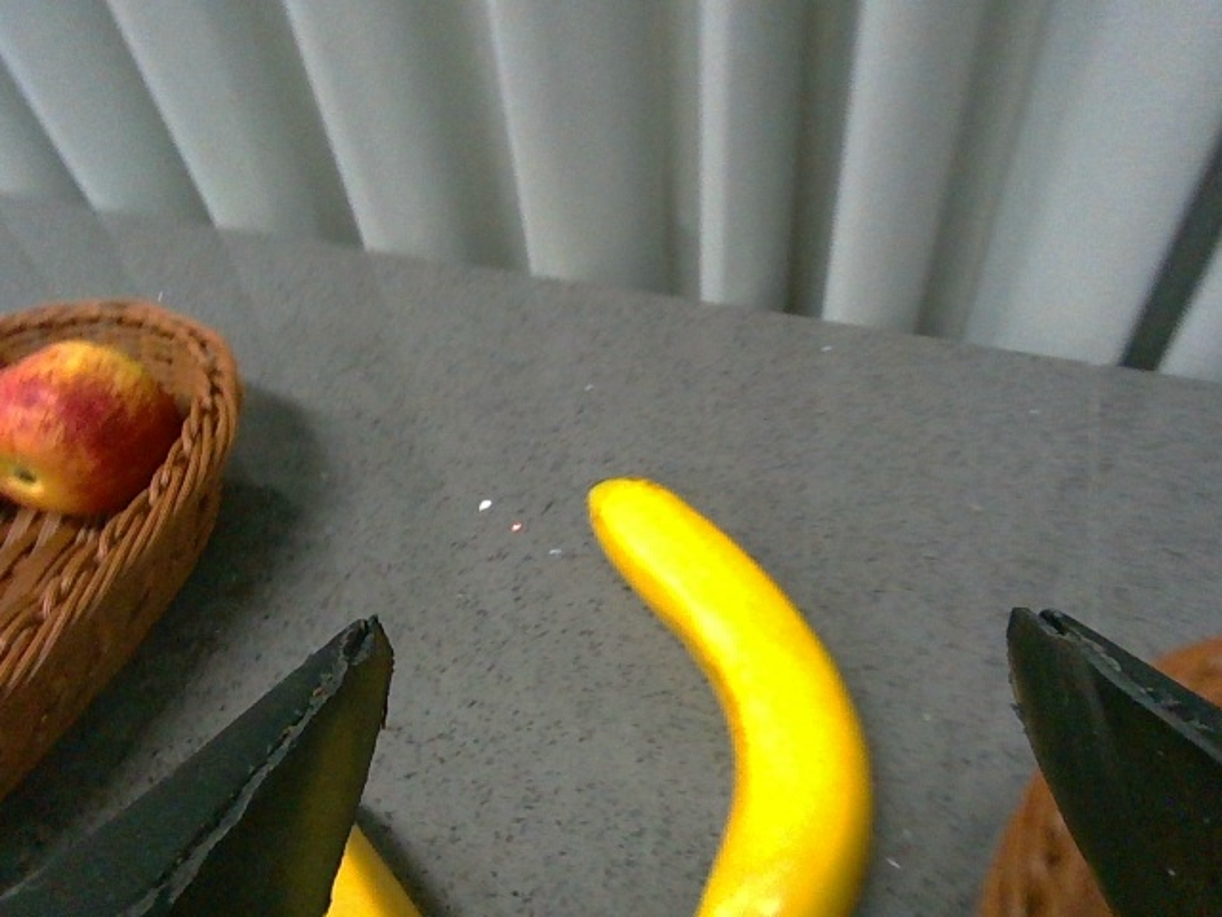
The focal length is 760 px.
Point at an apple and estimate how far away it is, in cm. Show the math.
Pixel: (90, 425)
Endpoints: (90, 342), (90, 512)
Size in pixels = 512 - 342 = 170 px
True size ≈ 7.7 cm
Distance from the camera = focal length · true size / size in pixels = 760 · 7.7 / 170 = 34.4 cm
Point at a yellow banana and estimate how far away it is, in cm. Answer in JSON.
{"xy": [795, 841], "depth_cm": 19.9}
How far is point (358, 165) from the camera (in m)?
0.491
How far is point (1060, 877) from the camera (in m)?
0.157
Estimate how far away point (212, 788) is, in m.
0.068
